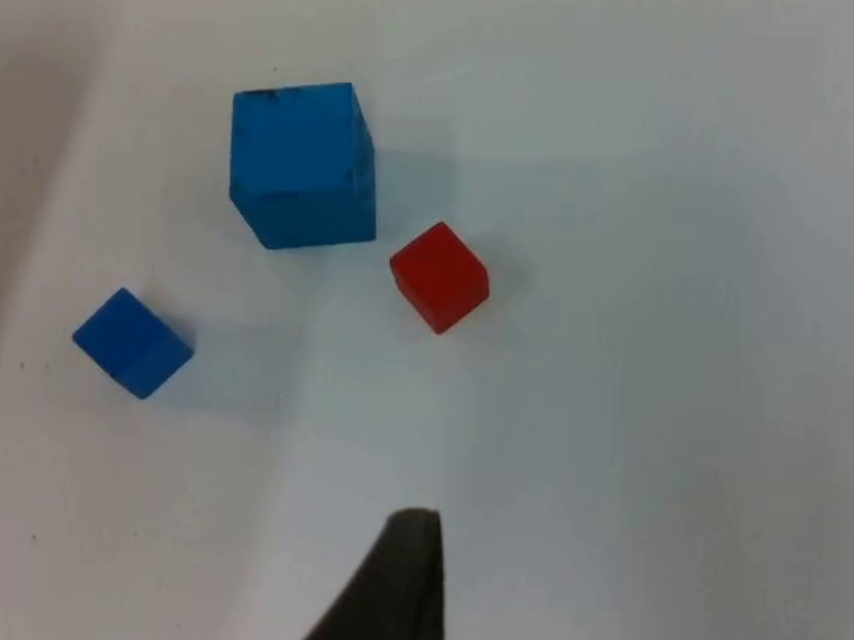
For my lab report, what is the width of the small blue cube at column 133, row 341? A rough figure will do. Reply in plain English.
Something like 4cm.
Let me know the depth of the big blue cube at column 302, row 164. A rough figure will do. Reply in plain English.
It's 36cm away.
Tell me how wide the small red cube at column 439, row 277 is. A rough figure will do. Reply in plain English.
That'd be about 3cm.
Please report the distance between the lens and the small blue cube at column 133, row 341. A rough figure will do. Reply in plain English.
Looks like 36cm.
